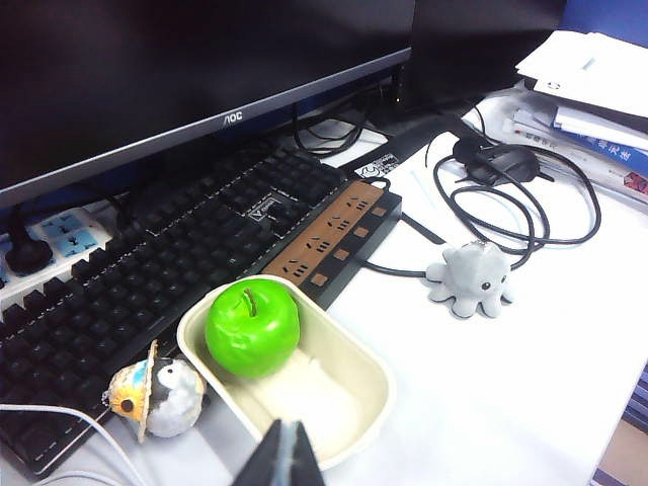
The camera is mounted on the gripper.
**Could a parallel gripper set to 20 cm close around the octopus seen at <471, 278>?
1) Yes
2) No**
1

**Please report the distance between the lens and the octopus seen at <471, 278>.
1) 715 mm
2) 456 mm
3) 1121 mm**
2

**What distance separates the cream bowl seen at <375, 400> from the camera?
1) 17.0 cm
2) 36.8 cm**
2

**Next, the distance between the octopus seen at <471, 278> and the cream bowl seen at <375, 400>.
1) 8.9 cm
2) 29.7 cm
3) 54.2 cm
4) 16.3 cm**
4

